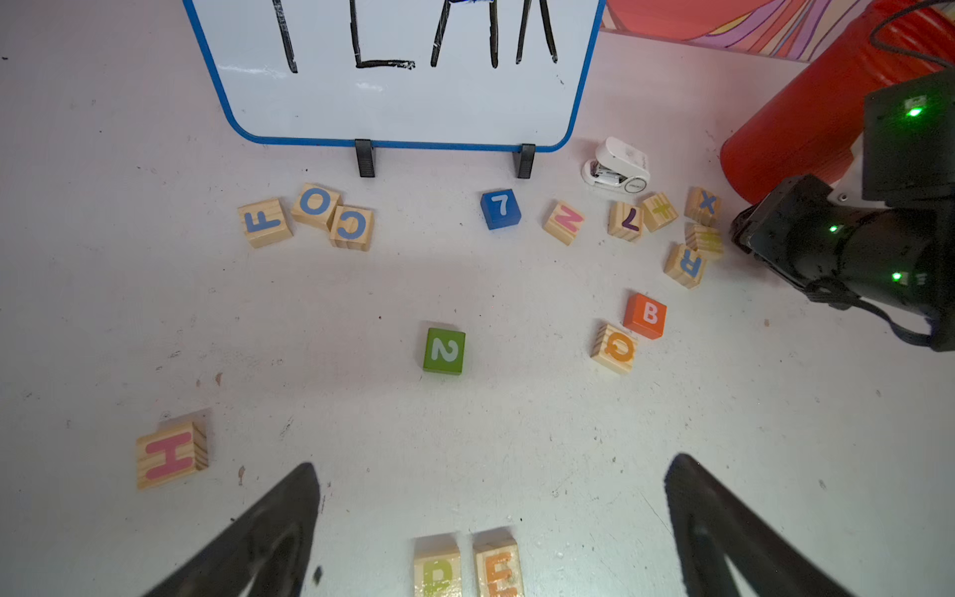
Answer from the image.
The side of the gripper that the white stapler seen at [617, 165] is on is the right.
The range from the camera to the white stapler seen at [617, 165] is 32.8 cm.
Aiming the end effector at the white stapler seen at [617, 165] requires, in the camera image, a move up.
